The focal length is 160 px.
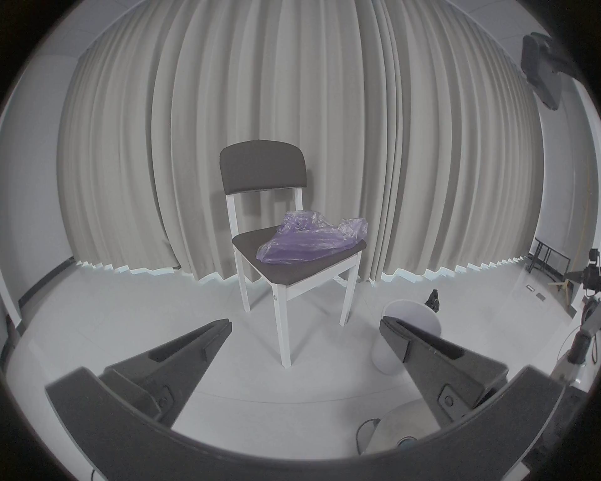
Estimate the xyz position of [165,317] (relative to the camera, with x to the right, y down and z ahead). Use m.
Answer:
(-0.737, 0.413, 0.668)

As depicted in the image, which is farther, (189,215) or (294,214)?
(189,215)

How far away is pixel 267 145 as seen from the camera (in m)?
0.610

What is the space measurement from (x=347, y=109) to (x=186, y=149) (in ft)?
3.050

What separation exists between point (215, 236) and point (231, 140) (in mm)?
550

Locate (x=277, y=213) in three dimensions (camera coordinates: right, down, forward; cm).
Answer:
(-12.9, -15.5, 86.0)

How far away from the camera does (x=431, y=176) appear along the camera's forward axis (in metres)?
0.826

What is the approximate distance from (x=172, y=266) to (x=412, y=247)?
1.820m

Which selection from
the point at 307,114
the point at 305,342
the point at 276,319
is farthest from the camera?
the point at 307,114

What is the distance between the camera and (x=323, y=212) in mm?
863

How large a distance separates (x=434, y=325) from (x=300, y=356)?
0.524 metres

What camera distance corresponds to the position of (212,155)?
2.458 feet

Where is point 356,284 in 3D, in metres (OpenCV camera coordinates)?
(0.371, 0.287, 1.038)

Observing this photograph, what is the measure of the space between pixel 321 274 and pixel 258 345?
453mm

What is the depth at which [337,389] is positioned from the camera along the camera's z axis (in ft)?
1.438

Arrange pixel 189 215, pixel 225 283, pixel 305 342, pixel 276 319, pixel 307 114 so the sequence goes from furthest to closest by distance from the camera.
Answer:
pixel 225 283, pixel 189 215, pixel 307 114, pixel 305 342, pixel 276 319

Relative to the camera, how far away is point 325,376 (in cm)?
49.0

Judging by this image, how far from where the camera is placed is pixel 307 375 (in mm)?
494

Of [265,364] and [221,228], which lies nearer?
[265,364]

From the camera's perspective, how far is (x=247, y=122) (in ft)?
2.259

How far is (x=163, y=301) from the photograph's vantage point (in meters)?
0.777

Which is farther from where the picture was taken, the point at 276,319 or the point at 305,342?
the point at 305,342

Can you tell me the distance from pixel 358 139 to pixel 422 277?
1093 millimetres
